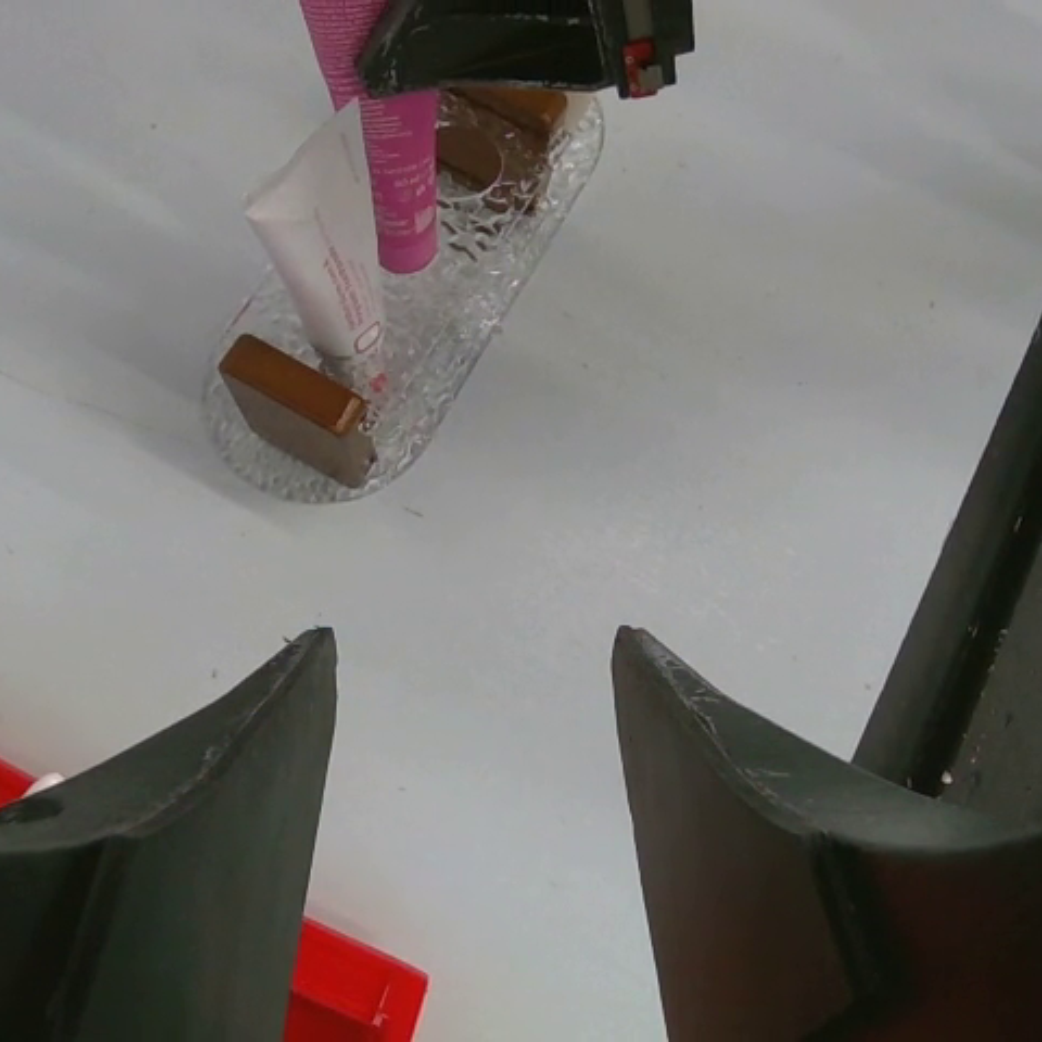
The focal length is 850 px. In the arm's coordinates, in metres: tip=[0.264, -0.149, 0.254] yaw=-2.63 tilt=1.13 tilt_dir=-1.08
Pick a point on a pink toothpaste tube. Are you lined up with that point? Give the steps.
Pink toothpaste tube: at (400, 124)
Spot straight below the gripper: (455, 700)
Gap right in the picture: about -0.022 m
Gap up in the picture: about 0.192 m
Picture right, in the arm's axes = (cos(yaw), sin(yaw)) = (cos(-2.63), sin(-2.63)) = (-0.872, -0.490)
Picture up, in the arm's axes = (-sin(yaw), cos(yaw)) = (0.490, -0.872)
Move = gap right * picture right + gap up * picture up = -0.022 * (-0.872, -0.490) + 0.192 * (0.490, -0.872) = (0.113, -0.157) m
New position = tip + move = (0.264, -0.149) + (0.113, -0.157) = (0.377, -0.306) m
Length of the move = sqrt(0.113^2 + (-0.157)^2) = 0.193 m
Lined up (within 0.02 m)? 0.193 >= 0.02, so no
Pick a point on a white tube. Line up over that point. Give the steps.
White tube: at (313, 211)
Spot straight below the gripper: (455, 700)
Gap right in the picture: about -0.048 m
Gap up in the picture: about 0.147 m
Picture right, in the arm's axes = (cos(yaw), sin(yaw)) = (cos(-2.63), sin(-2.63)) = (-0.872, -0.490)
Picture up, in the arm's axes = (-sin(yaw), cos(yaw)) = (0.490, -0.872)
Move = gap right * picture right + gap up * picture up = -0.048 * (-0.872, -0.490) + 0.147 * (0.490, -0.872) = (0.114, -0.105) m
New position = tip + move = (0.264, -0.149) + (0.114, -0.105) = (0.378, -0.254) m
Length of the move = sqrt(0.114^2 + (-0.105)^2) = 0.155 m
Already lined up (within 0.02 m)? 0.155 >= 0.02, so no
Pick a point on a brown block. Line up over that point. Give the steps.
Brown block: at (294, 407)
Spot straight below the gripper: (455, 700)
Gap right in the picture: about -0.065 m
Gap up in the picture: about 0.110 m
Picture right, in the arm's axes = (cos(yaw), sin(yaw)) = (cos(-2.63), sin(-2.63)) = (-0.872, -0.490)
Picture up, in the arm's axes = (-sin(yaw), cos(yaw)) = (0.490, -0.872)
Move = gap right * picture right + gap up * picture up = -0.065 * (-0.872, -0.490) + 0.110 * (0.490, -0.872) = (0.111, -0.064) m
New position = tip + move = (0.264, -0.149) + (0.111, -0.064) = (0.375, -0.213) m
Length of the move = sqrt(0.111^2 + (-0.064)^2) = 0.128 m
Already lined up (within 0.02 m)? 0.128 >= 0.02, so no
